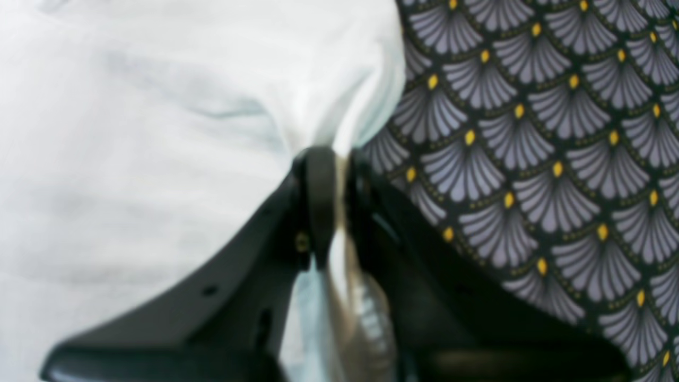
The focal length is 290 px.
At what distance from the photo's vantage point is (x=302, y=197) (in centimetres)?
9.7

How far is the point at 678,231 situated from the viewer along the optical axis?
113mm

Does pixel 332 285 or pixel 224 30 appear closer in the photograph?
pixel 332 285

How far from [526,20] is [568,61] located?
26 mm

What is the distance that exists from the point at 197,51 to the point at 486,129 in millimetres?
125

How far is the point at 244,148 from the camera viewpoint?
0.118 metres

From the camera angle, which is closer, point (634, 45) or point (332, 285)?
point (332, 285)

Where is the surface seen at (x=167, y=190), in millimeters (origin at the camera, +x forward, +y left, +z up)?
(114, 68, 1)

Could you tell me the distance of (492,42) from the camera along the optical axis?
127mm

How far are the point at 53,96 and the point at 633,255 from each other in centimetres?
25.3

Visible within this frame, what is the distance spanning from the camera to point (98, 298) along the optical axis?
0.114 m

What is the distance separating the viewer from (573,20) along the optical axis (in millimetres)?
128

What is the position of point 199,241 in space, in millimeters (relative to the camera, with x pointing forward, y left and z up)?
(110, 53, -19)

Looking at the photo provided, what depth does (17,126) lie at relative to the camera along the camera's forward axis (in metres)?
0.126

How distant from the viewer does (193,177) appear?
0.116 m

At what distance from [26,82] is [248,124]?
4.31 inches

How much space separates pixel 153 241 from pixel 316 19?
11.4 cm

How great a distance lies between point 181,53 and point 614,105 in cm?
18.4

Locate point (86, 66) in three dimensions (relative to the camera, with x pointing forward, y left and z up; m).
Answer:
(0.131, 0.116, 0.057)

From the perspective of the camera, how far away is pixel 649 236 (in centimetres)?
11.2
